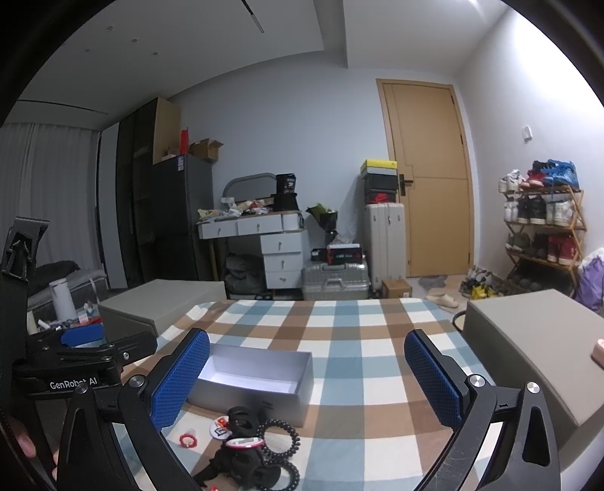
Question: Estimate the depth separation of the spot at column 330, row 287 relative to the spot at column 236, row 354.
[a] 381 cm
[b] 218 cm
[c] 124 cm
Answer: c

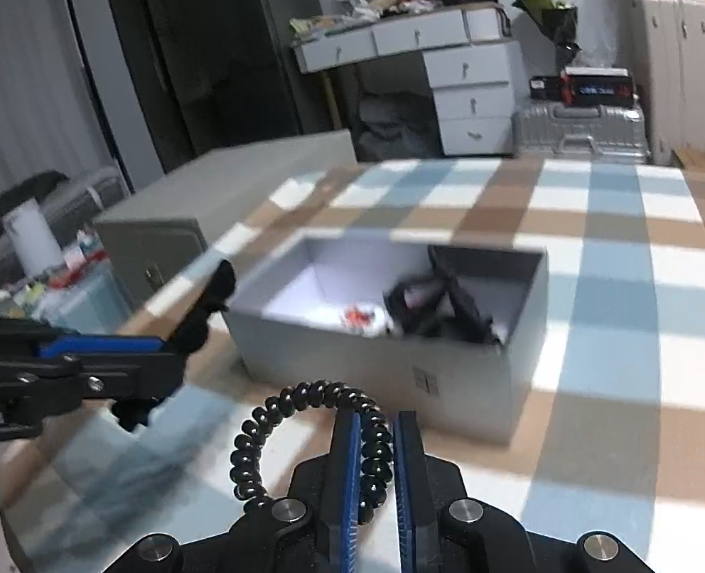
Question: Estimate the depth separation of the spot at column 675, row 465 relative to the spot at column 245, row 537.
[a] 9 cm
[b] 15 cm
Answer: a

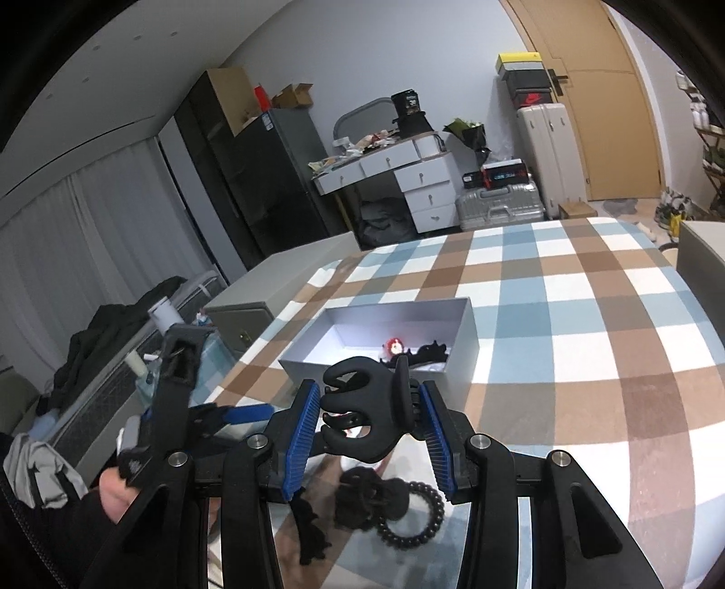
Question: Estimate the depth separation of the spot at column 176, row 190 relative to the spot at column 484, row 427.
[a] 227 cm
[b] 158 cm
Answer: a

